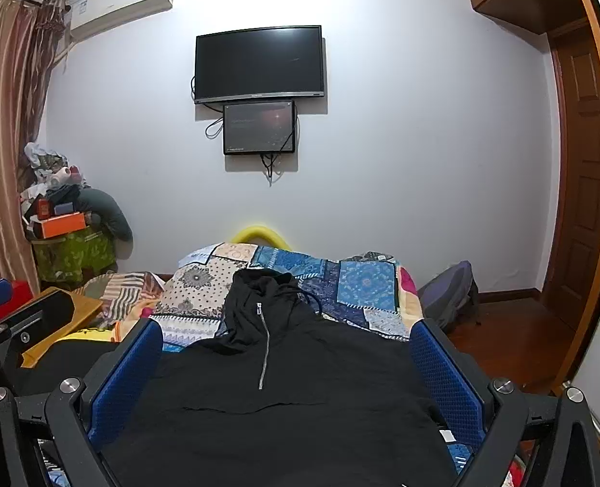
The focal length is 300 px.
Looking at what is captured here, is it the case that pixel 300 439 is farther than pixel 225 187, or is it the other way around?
pixel 225 187

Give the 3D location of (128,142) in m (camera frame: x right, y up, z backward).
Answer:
(-1.064, 0.633, -1.559)

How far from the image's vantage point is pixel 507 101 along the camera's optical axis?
1.429 metres

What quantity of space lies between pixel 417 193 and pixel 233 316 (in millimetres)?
1371

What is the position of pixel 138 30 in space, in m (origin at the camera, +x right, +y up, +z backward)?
(-1.022, 1.384, -1.344)

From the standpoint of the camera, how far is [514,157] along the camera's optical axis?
153.3 cm

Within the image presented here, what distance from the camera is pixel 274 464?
264mm

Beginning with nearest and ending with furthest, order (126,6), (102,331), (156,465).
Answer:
(156,465), (102,331), (126,6)

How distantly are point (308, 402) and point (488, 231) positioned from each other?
5.959 ft

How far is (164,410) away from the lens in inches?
15.32

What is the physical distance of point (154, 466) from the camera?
25.1cm

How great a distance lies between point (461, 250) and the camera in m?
1.724

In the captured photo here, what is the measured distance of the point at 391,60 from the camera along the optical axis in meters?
1.412

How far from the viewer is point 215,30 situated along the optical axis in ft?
4.492

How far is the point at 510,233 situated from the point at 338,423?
1972mm

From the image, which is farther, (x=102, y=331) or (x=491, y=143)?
(x=491, y=143)

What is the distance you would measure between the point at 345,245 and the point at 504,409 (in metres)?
1.685

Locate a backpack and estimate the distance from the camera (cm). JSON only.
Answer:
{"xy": [452, 287], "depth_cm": 147.6}
